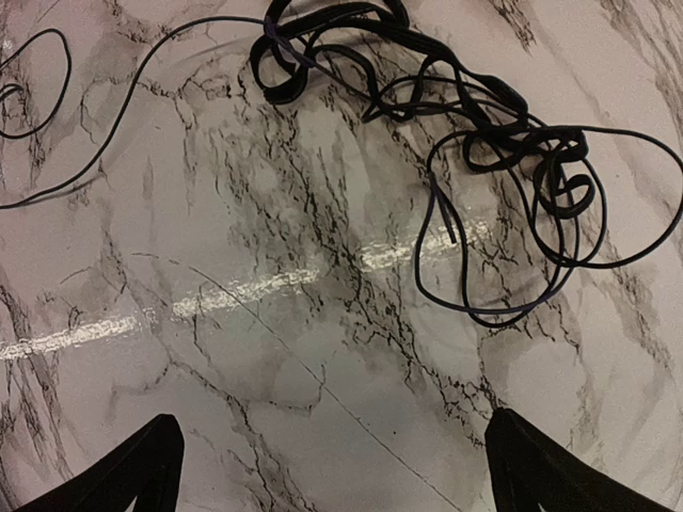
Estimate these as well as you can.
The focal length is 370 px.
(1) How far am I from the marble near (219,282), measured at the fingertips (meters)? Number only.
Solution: 0.083
